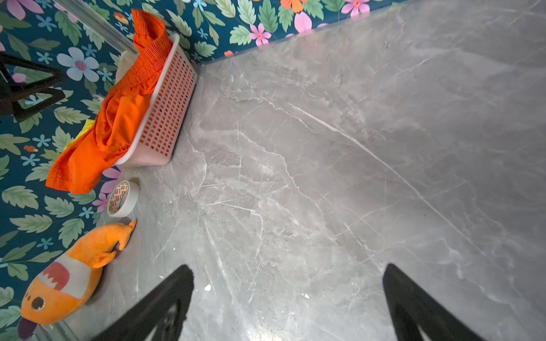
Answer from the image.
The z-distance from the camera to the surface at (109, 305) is 41.2 centimetres.
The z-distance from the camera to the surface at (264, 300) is 27.6 centimetres.
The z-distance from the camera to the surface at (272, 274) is 28.4 centimetres.
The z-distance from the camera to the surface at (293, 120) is 36.8 centimetres.
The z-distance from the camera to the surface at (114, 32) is 61.0 centimetres.
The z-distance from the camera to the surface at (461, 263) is 20.1 centimetres.
